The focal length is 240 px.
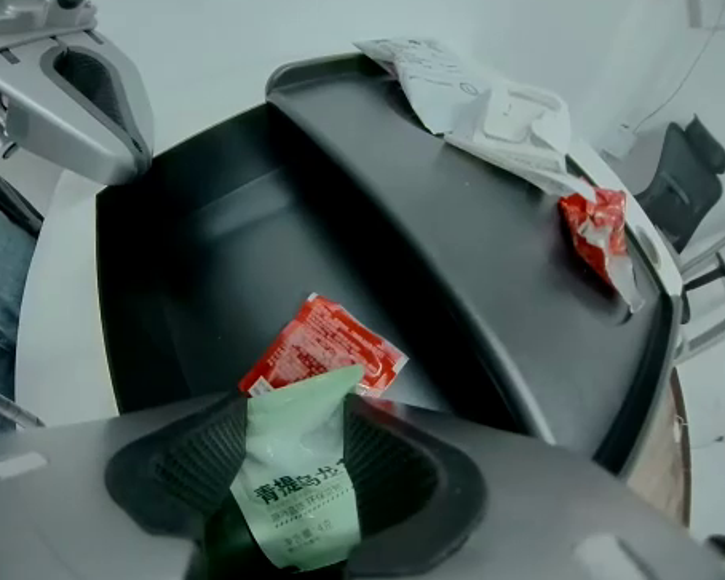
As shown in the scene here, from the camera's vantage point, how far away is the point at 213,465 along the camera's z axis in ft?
0.194

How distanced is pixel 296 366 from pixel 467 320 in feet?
0.260

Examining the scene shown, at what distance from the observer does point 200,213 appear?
0.475 ft

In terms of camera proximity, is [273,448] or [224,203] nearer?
[273,448]

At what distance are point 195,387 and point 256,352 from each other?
43 millimetres

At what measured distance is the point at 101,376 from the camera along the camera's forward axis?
96 millimetres

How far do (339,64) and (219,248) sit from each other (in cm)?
14.6

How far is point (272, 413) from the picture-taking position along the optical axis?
0.351 ft

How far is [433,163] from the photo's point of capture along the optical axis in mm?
101

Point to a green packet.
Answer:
[297,500]

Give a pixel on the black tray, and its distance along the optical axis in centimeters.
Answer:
[194,274], 13.2 centimeters

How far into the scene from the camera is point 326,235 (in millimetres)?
153

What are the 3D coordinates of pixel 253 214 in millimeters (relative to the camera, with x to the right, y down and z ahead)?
(-75, -53, 151)

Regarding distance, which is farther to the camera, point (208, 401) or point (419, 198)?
point (419, 198)

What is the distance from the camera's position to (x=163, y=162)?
101 millimetres

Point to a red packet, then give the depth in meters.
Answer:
[329,347], 0.118 meters

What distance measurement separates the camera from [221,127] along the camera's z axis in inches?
4.31

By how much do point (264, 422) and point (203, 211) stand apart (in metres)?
0.148

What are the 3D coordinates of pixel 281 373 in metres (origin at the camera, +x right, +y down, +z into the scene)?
(-0.038, 0.042, 0.112)

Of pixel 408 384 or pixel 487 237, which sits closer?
pixel 487 237
